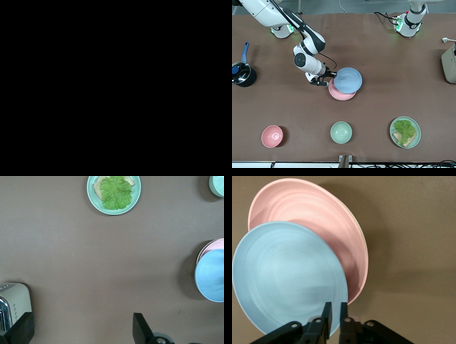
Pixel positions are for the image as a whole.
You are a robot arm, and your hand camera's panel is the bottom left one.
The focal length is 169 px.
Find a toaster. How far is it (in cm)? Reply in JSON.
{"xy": [10, 299], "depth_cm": 52.8}
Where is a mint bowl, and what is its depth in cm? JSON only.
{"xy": [223, 177], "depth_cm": 61.8}
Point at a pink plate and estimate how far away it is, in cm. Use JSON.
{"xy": [219, 243], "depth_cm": 64.4}
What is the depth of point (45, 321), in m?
0.686
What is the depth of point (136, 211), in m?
0.647
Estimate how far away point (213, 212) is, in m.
0.650
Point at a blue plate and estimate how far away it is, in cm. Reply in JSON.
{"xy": [215, 276], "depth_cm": 66.0}
